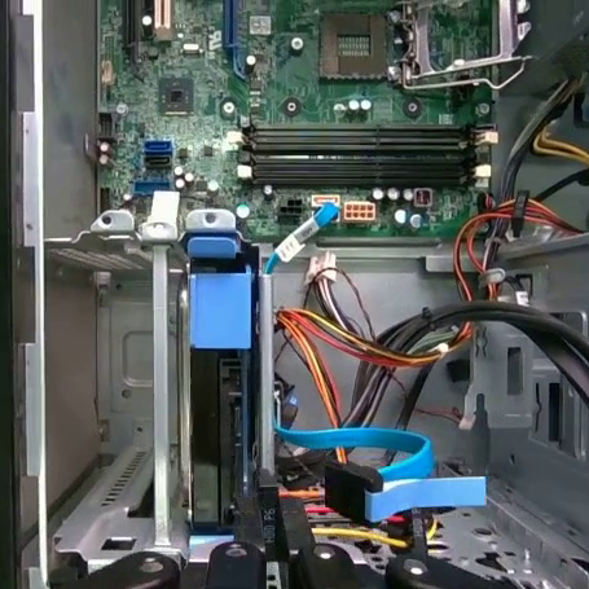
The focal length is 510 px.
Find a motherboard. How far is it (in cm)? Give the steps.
Location: (266, 109)
Opposite edges: (99, 120), (491, 120)
Size in the image = 491 - 99 = 392 px
Real size ~ 24.0 cm
Distance = focal length * real size / size in the image = 510 * 24.0 / 392 = 31.2 cm
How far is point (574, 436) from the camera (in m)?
0.309
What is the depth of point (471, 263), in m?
0.314
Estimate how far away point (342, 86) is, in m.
0.314
